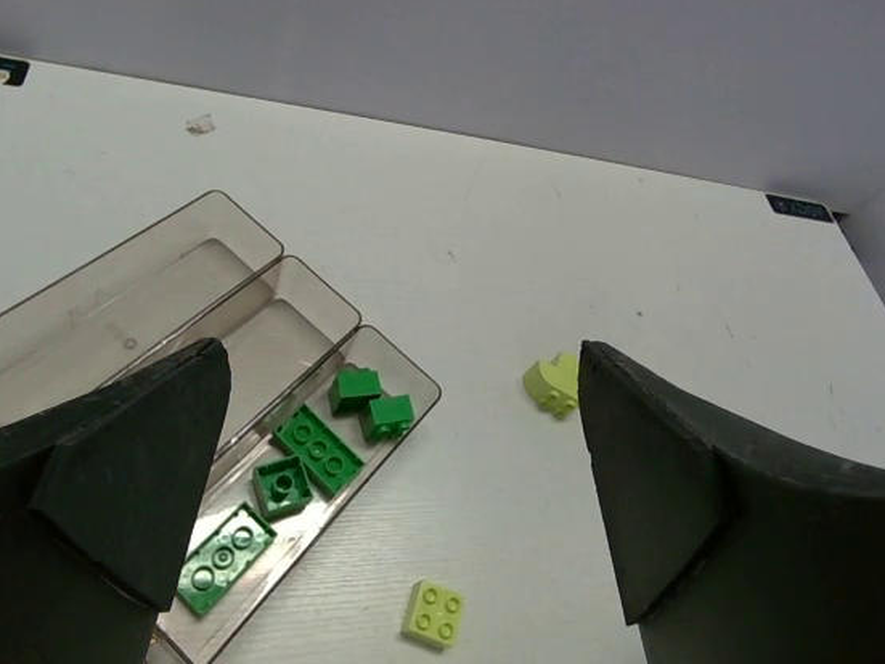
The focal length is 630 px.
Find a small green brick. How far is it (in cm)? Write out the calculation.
Position in the image: (283, 494)
Edge pixels: (273, 461), (289, 514)
Span in the image = √((289 − 273)² + (514 − 461)²) = 55 px
Real span ≈ 3.6 cm
Depth = focal length × real span / span in the image = 630 × 3.6 / 55 = 41.2 cm
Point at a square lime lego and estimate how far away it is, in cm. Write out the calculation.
Position in the image: (437, 606)
Edge pixels: (409, 607), (458, 621)
Span in the image = √((458 − 409)² + (621 − 607)²) = 51 px
Real span ≈ 3.4 cm
Depth = focal length × real span / span in the image = 630 × 3.4 / 51 = 42.0 cm
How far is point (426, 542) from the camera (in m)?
0.450
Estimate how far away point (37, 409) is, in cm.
41.6
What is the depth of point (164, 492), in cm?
11.3
